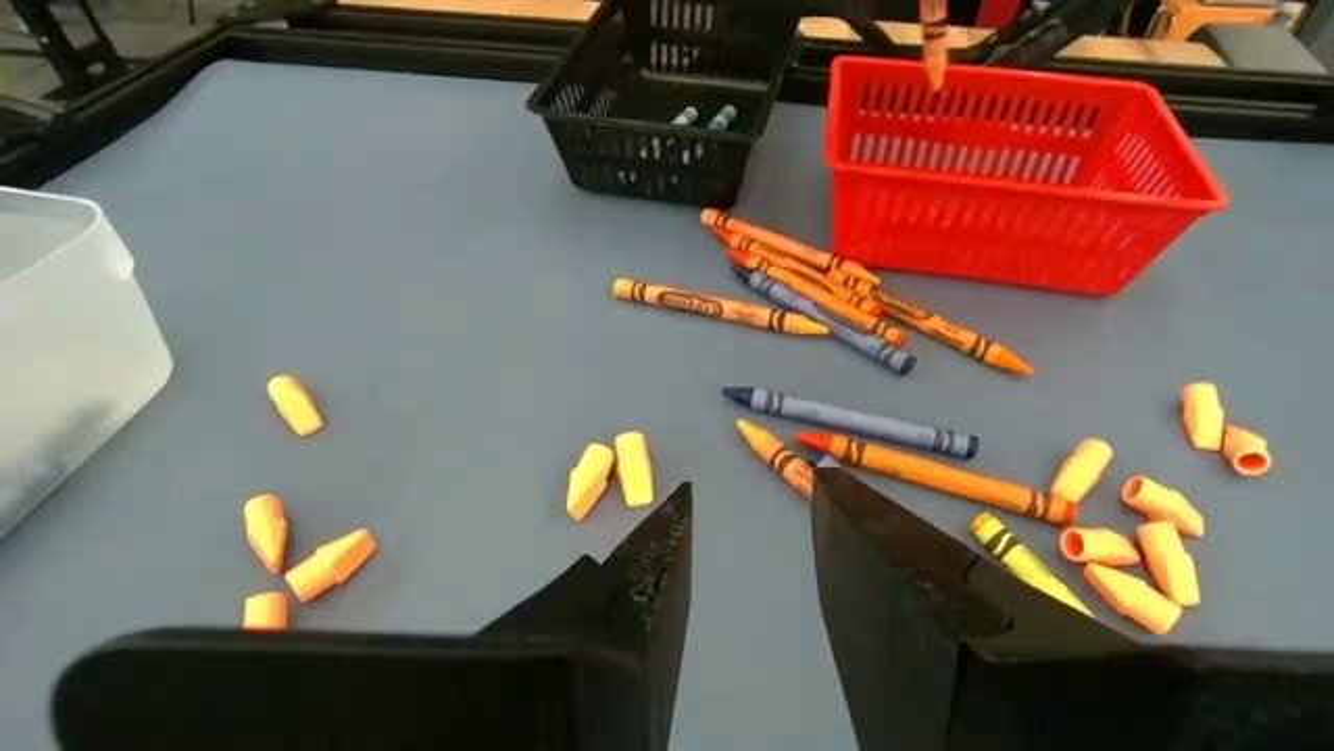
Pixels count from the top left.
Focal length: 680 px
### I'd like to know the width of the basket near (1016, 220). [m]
Maybe 0.149 metres.

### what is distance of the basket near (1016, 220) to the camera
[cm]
27.4 centimetres.

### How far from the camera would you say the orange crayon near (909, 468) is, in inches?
Roughly 8.9 inches.

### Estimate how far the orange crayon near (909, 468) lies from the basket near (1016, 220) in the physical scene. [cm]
Just about 12.2 centimetres.

